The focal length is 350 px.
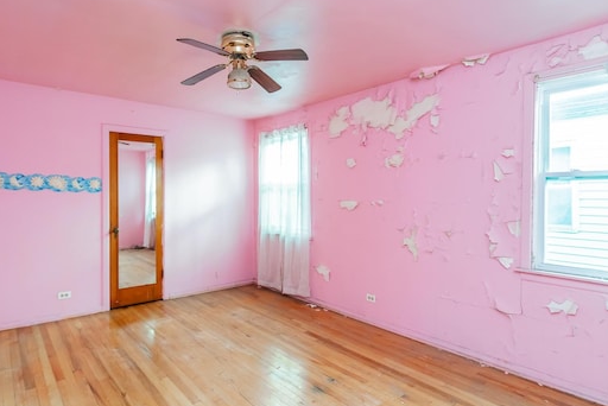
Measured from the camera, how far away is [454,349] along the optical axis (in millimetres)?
3188

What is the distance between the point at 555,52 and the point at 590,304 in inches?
72.1

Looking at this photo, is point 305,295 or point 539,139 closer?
point 539,139

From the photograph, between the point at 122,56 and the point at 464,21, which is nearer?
the point at 464,21

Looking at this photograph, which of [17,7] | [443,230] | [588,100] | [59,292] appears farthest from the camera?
[59,292]

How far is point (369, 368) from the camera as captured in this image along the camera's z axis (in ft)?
9.49

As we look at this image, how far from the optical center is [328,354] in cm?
315

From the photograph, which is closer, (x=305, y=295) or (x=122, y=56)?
(x=122, y=56)

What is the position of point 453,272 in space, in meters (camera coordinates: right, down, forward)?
(1.35, 0.63, 3.20)

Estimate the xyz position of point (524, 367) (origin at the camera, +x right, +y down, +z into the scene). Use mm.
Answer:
(1717, 1283, 2769)

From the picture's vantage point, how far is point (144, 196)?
4.57 m

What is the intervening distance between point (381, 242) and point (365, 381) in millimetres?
1488

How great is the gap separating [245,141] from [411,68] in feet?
9.77

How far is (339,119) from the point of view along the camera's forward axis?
4215mm

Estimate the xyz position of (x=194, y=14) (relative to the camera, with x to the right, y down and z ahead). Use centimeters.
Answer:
(-71, -122, 226)

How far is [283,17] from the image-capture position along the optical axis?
2.29 metres

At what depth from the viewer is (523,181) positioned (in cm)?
277

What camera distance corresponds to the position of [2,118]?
11.8ft

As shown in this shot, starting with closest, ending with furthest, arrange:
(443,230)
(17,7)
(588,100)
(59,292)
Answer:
(17,7)
(588,100)
(443,230)
(59,292)

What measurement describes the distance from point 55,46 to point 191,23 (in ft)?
4.17

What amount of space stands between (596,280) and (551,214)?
536 millimetres

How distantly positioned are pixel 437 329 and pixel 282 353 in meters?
1.47

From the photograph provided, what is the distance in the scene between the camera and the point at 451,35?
8.51 ft
